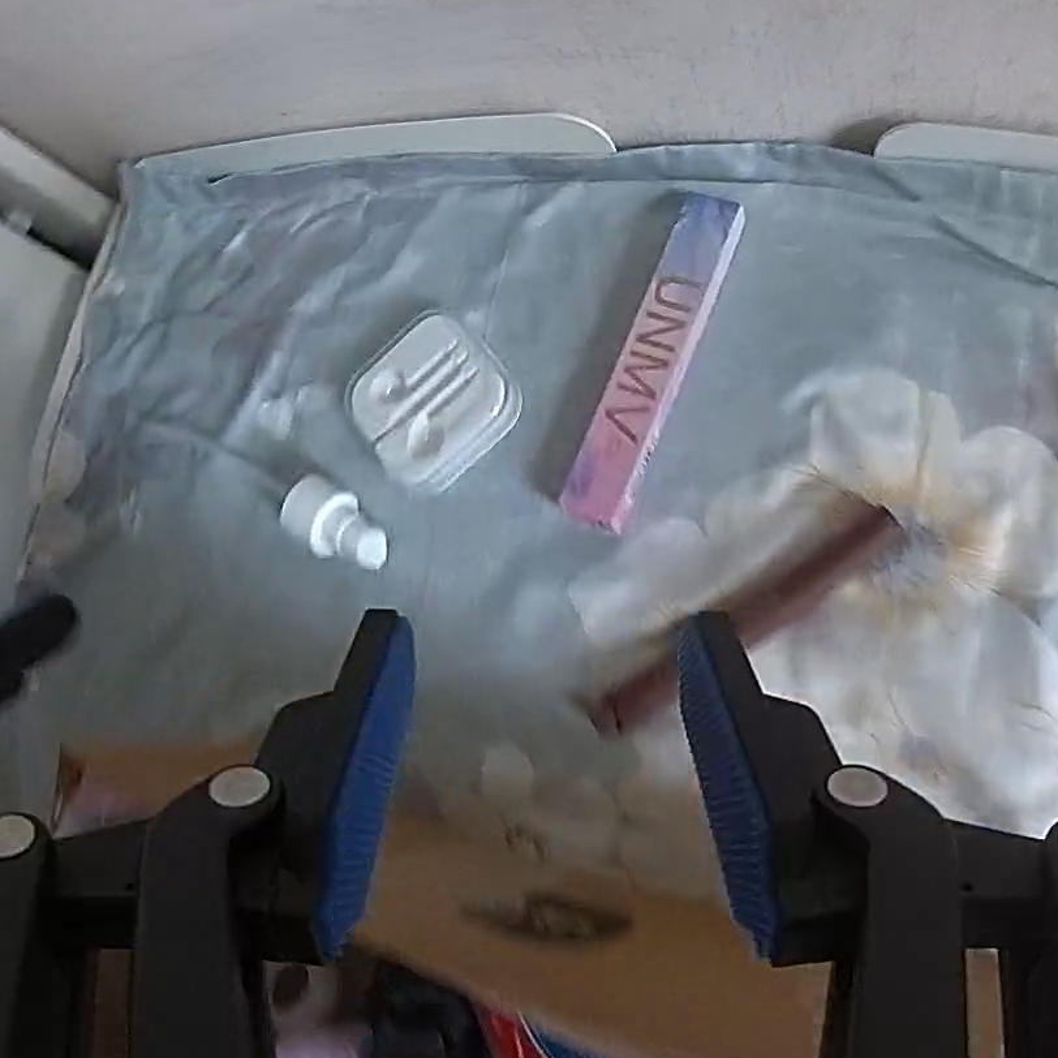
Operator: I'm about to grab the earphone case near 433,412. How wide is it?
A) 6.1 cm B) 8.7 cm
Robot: A
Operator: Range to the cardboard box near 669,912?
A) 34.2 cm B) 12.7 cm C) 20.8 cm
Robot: C
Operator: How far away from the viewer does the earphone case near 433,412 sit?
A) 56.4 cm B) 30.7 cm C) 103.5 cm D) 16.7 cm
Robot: B
